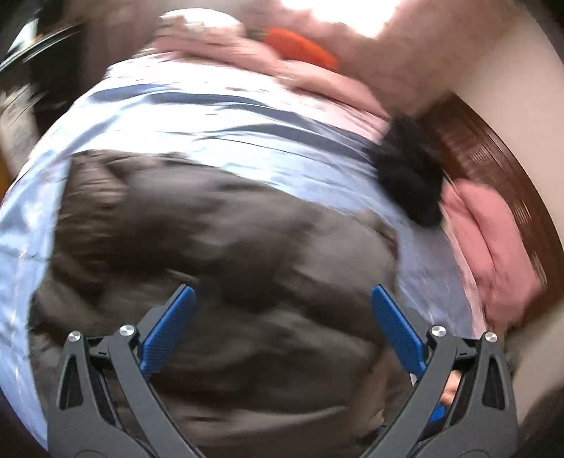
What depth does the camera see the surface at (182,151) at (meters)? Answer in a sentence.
The surface at (182,151) has a depth from the camera of 0.393 m.
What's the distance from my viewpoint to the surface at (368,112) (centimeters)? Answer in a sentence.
The depth of the surface at (368,112) is 103.9 cm.
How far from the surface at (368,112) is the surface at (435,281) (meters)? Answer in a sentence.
Going straight from the surface at (435,281) to the surface at (368,112) covers 0.970 m.
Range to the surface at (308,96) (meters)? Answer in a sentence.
The surface at (308,96) sits 0.830 m from the camera.
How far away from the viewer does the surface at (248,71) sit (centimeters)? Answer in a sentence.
The distance from the camera to the surface at (248,71) is 77.7 cm.
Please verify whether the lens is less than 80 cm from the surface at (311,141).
yes
